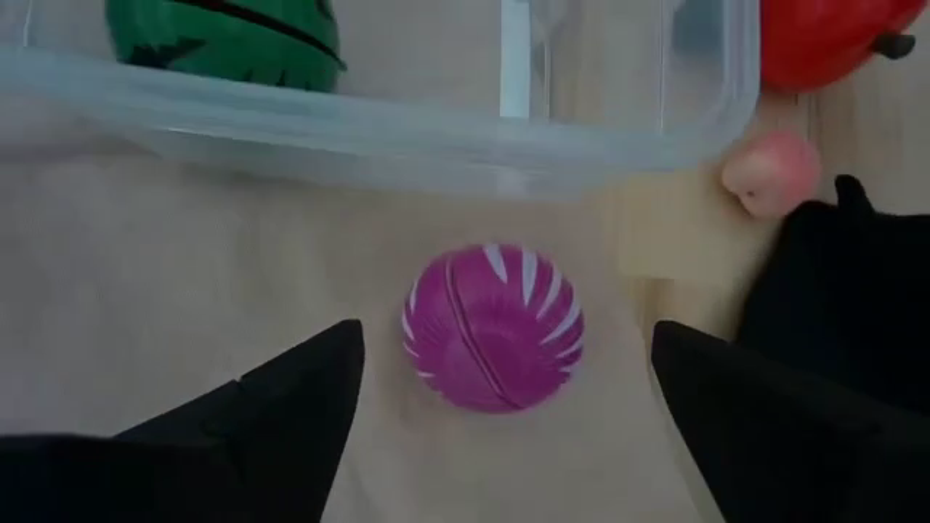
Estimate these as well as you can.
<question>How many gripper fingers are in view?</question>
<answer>There are two gripper fingers in view.</answer>
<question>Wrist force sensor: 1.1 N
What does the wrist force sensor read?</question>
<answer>The wrist force sensor reads 1.1 N.</answer>
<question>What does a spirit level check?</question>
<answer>Whether a surface is level or plumb.</answer>
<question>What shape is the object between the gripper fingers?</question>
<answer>It is round, like a ball.</answer>
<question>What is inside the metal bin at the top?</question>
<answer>The bin is clear plastic, not metal; a green object is in it.</answer>
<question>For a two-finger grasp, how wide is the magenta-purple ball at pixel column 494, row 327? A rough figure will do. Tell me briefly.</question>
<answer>Best guess: 5 cm.</answer>
